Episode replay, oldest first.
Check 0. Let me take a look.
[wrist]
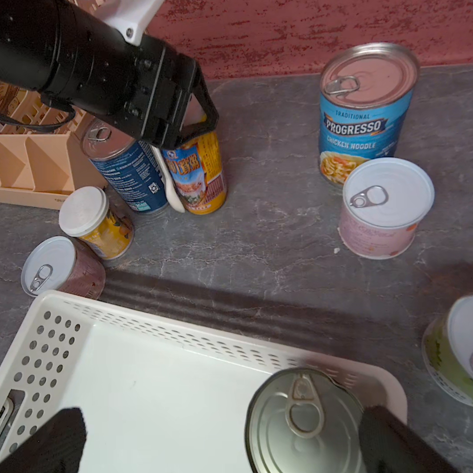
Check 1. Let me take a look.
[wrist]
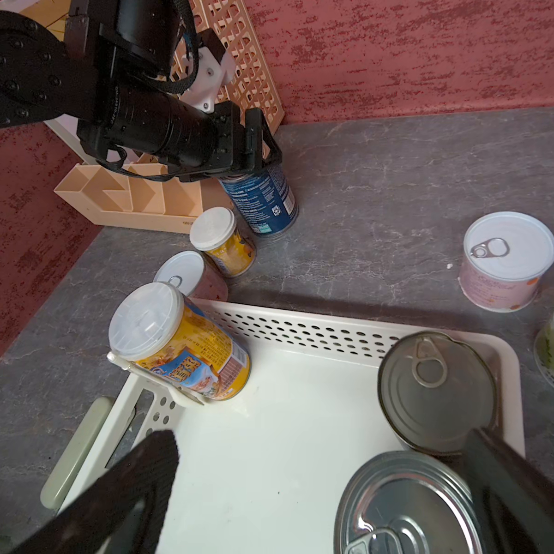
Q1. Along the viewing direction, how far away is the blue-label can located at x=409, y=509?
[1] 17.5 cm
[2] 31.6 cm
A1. 1

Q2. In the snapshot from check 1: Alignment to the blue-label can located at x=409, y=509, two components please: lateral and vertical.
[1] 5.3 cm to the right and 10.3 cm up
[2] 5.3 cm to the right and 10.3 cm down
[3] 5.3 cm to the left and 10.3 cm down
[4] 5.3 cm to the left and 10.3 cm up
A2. 2

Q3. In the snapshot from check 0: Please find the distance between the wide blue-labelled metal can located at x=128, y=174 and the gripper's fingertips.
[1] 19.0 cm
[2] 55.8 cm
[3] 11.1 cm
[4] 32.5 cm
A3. 4

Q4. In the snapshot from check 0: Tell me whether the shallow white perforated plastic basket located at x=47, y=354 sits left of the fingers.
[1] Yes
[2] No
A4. 1

